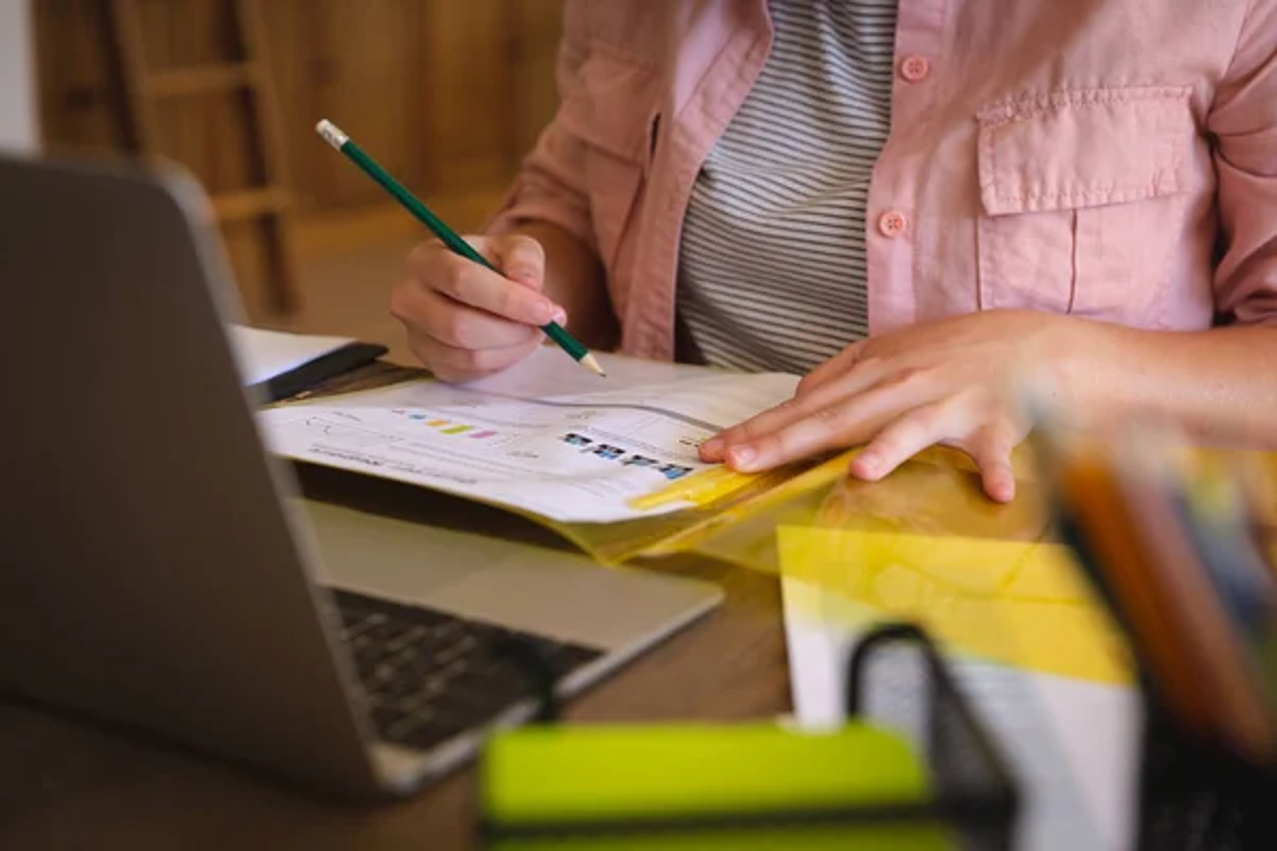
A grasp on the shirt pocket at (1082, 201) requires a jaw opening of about 0.12m.
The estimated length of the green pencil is 0.19m.
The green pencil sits 1.26m from the camera.
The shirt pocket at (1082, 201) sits 1.27m from the camera.
